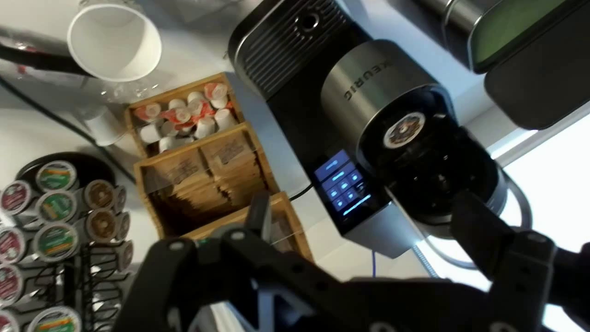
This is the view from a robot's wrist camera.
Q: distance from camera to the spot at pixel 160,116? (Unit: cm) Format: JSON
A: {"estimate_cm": 54.0}
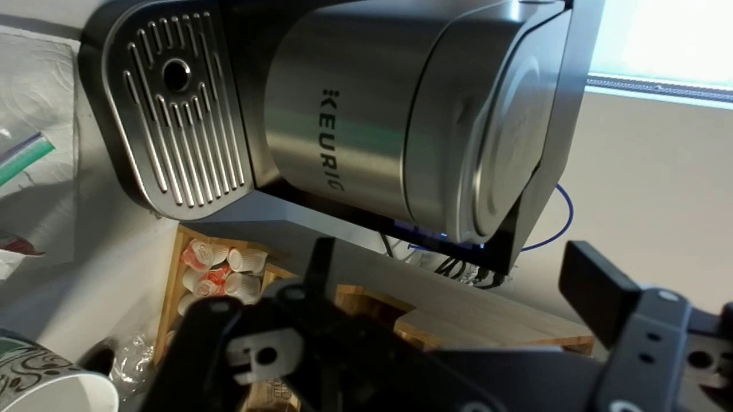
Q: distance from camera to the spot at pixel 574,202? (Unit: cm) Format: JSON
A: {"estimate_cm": 93.0}
